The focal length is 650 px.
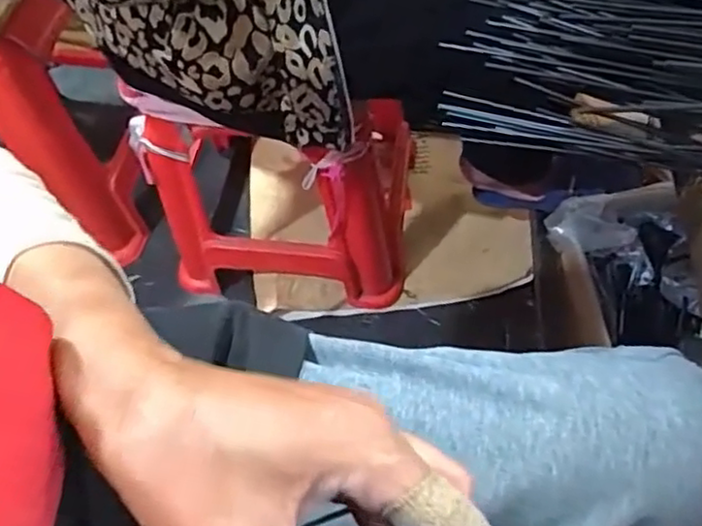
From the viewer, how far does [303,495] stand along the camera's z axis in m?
0.208

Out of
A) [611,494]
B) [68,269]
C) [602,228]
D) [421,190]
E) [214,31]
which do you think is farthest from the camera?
[421,190]

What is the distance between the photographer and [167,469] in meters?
0.208

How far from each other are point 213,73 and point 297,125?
0.385ft

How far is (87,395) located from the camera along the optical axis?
226 millimetres

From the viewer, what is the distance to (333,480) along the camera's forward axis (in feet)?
0.672

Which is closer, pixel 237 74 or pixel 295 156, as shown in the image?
pixel 237 74

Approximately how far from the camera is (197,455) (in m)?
0.209

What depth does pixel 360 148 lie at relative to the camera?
857 mm

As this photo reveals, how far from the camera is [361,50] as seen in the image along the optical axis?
26.45 inches

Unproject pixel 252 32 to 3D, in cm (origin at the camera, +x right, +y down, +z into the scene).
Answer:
(-9.4, -22.3, 61.8)

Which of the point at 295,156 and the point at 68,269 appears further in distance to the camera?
the point at 295,156

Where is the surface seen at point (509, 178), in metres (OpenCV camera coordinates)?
(0.229, -0.123, 0.920)

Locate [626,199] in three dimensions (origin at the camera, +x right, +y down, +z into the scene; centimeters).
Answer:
(40.2, -9.4, 92.0)

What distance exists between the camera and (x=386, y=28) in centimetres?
65.4

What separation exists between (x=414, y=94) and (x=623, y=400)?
445 mm

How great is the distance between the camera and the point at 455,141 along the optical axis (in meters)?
1.285

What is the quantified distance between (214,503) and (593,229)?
32.32 inches

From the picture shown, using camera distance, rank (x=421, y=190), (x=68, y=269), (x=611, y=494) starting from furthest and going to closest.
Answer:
1. (x=421, y=190)
2. (x=611, y=494)
3. (x=68, y=269)

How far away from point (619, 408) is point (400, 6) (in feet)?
1.514

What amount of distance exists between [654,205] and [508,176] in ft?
0.723

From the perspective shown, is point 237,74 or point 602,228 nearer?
point 237,74

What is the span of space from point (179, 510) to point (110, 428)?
0.037m
